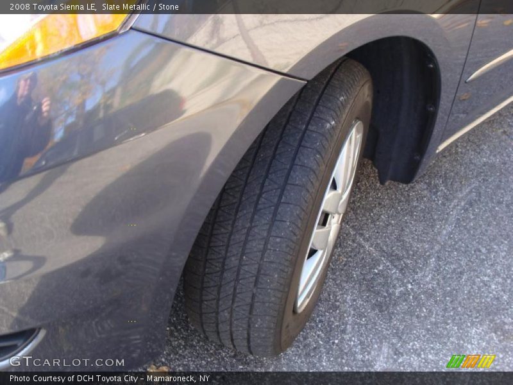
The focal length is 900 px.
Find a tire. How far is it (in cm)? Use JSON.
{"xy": [276, 217], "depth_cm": 175.6}
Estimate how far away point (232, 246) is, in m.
1.767
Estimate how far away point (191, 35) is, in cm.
146.6
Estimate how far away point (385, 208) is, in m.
2.497
